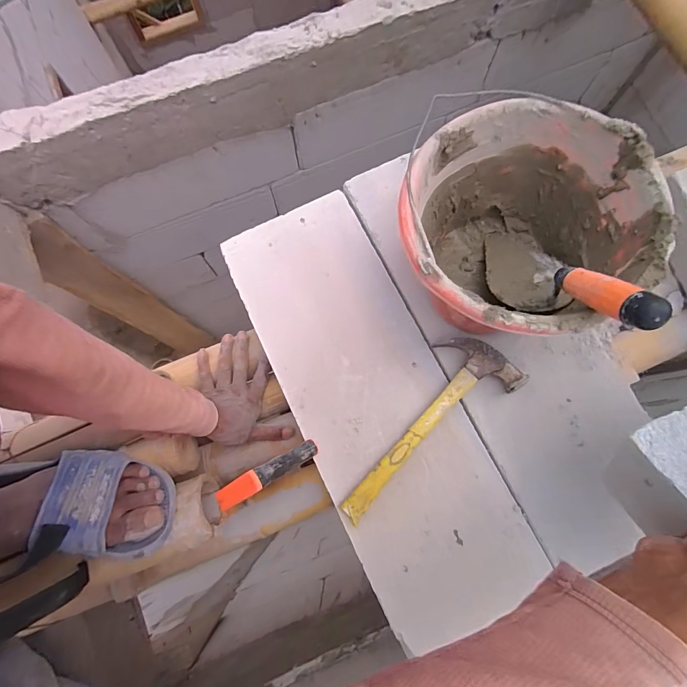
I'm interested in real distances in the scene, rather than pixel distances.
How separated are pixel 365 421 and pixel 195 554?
1.62 meters

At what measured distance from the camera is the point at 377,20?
86.0cm

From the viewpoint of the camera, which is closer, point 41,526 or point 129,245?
point 41,526

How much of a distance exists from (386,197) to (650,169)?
0.30 m

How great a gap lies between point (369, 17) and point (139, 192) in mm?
673

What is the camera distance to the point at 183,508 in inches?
16.60

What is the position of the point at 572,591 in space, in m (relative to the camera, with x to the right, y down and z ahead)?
(0.155, 0.168, 0.242)

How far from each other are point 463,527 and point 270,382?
327 millimetres

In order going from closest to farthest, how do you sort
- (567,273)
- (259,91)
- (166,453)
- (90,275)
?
(567,273) < (166,453) < (259,91) < (90,275)

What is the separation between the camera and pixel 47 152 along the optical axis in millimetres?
794

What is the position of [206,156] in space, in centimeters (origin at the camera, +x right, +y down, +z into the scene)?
(-34.1, -46.2, 94.9)

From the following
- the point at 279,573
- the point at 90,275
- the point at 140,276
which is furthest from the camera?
the point at 140,276

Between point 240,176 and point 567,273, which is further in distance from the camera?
point 240,176

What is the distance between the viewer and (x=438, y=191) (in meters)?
0.44

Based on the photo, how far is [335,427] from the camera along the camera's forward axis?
1.546 feet

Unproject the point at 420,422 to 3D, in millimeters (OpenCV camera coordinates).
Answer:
(94, 98, 448)

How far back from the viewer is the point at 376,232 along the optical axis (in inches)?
21.23

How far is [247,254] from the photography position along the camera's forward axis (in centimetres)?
53.3

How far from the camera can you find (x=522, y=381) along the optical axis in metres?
0.45

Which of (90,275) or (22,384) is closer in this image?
(22,384)

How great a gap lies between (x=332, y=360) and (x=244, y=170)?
0.77 metres

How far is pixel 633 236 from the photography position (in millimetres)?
378

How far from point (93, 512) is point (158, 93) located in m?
0.82
